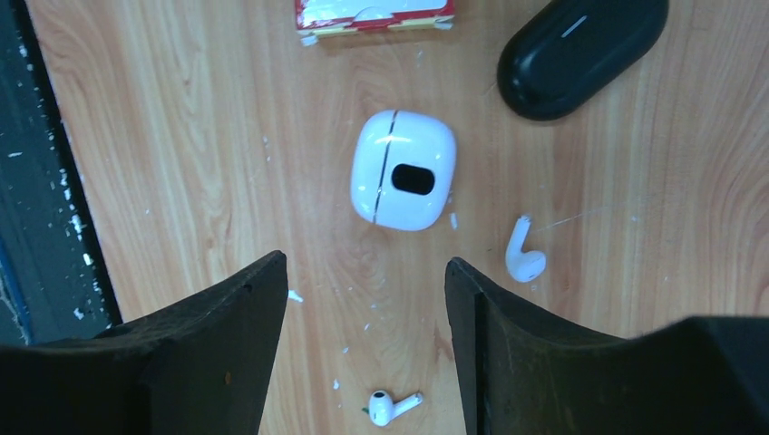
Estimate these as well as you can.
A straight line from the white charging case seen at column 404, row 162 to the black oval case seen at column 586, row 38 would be 82 millimeters long.
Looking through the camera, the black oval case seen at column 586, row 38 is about 143 millimeters away.
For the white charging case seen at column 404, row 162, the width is 44 millimeters.
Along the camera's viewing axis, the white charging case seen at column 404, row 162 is 167 millimeters out.
